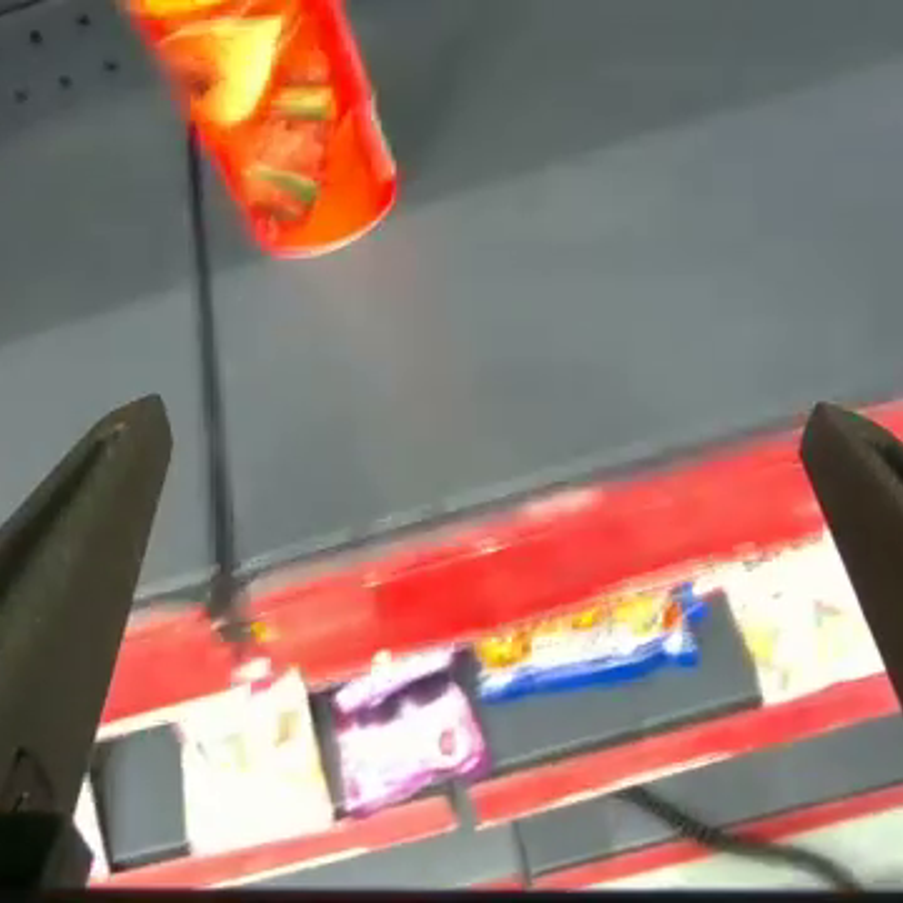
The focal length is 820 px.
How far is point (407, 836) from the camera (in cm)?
63.3
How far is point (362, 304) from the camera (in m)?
0.322
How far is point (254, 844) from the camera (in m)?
0.625
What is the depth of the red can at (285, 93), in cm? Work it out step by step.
Actual span: about 6.5 cm
Edges: (201, 141), (359, 53)
Apparent span = sqrt((359 - 201)^2 + (141 - 53)^2) = 181 px
Depth = focal length * actual span / apparent span = 820 * 6.5 / 181 = 29.4 cm
